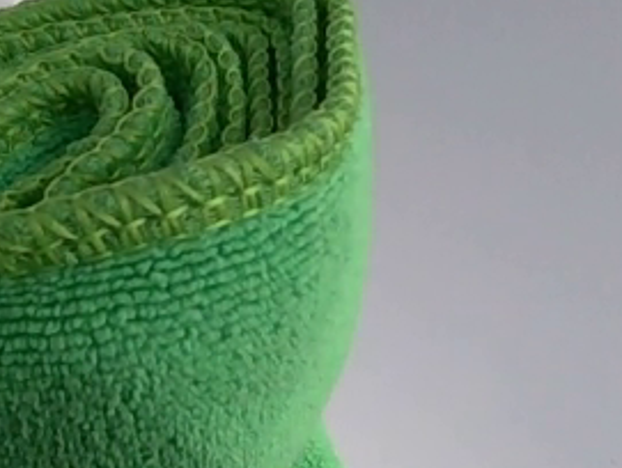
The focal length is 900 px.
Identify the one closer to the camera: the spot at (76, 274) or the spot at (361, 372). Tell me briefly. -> Looks like the spot at (76, 274).
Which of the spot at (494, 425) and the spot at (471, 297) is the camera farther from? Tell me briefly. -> Looks like the spot at (494, 425).
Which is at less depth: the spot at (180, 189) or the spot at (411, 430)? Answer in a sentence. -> I'd say the spot at (180, 189).
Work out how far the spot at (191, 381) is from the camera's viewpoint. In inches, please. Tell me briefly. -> Approximately 3.4 inches.
